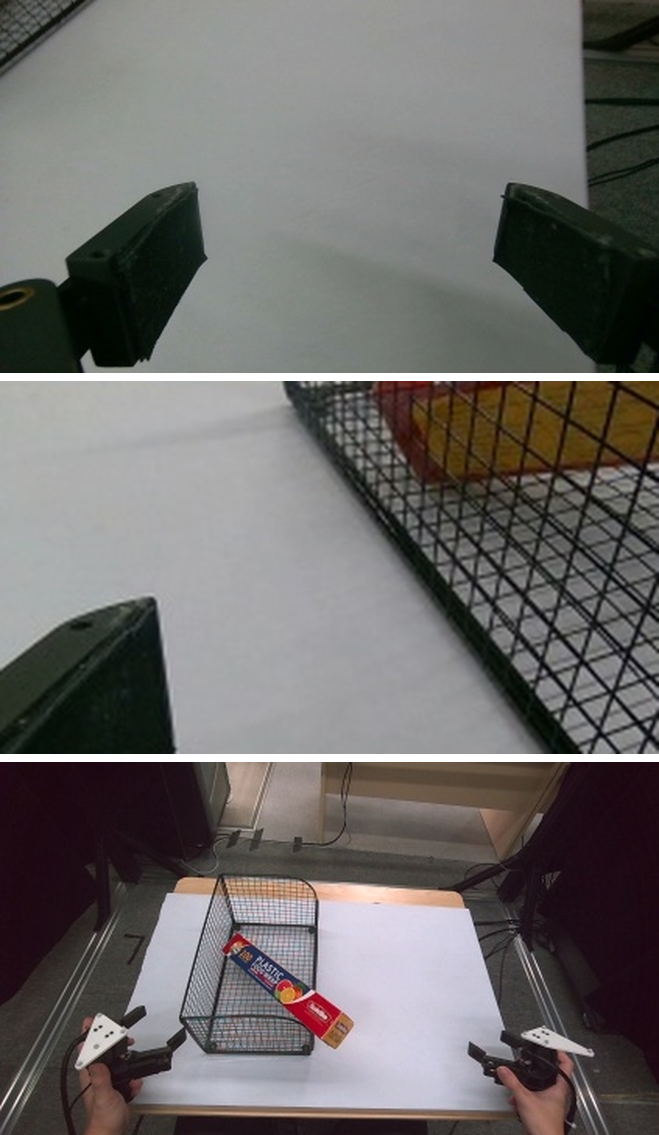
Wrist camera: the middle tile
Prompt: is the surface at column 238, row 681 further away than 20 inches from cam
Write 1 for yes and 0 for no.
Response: 0

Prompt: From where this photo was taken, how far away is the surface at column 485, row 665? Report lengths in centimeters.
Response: 22.0

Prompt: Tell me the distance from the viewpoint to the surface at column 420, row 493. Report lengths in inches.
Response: 12.0

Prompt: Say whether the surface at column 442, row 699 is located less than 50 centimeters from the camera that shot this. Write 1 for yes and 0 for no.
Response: 1

